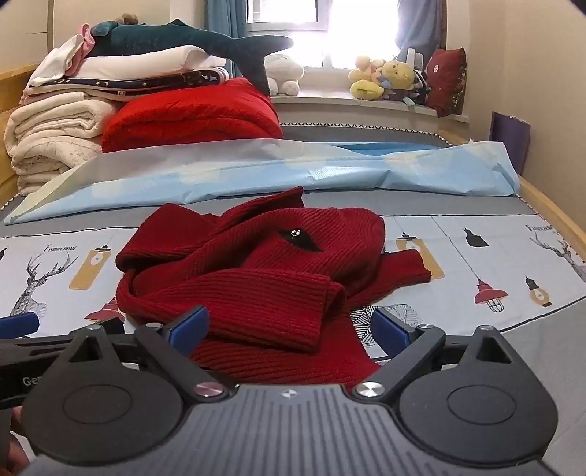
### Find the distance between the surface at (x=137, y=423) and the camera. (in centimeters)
Approximately 4.1 cm.

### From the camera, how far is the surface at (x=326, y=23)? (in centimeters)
154.5 cm from the camera.

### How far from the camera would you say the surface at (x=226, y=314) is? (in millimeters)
Around 250 mm.

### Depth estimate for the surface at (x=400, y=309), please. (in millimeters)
I'd say 366 mm.

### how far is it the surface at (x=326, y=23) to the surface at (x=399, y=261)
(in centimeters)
Best guess: 204.5 cm.

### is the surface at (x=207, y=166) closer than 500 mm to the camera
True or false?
False

